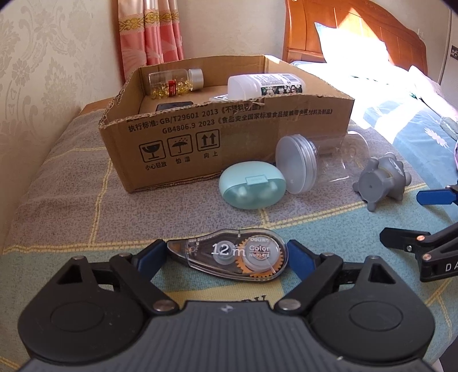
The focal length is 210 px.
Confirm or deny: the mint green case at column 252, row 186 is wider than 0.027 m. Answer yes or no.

yes

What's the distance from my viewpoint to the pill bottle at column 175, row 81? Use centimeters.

30.9 cm

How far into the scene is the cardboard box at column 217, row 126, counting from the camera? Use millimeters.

169 mm

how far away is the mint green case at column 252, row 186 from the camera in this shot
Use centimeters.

17.3 cm

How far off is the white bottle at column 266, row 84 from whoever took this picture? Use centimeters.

19.6 cm

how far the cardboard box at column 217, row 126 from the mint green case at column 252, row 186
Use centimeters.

5.7 cm

